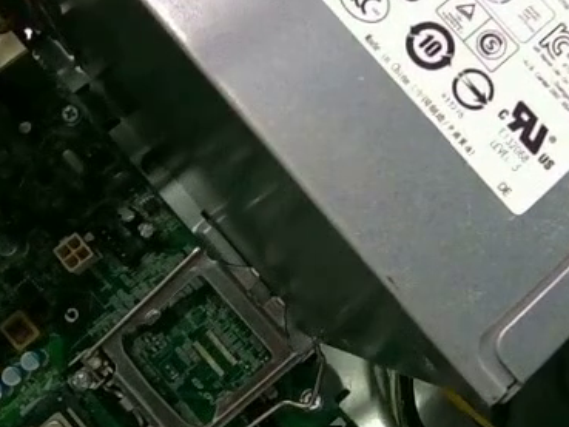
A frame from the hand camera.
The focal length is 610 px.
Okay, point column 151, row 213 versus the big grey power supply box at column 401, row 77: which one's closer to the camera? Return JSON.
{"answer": "big grey power supply box at column 401, row 77"}

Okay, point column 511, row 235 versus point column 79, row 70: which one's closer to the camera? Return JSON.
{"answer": "point column 511, row 235"}

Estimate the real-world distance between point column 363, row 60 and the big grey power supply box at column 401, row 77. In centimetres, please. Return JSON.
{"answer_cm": 0.6}

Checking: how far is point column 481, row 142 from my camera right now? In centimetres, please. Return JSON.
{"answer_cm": 8.3}

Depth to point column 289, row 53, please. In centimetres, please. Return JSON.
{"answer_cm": 8.2}

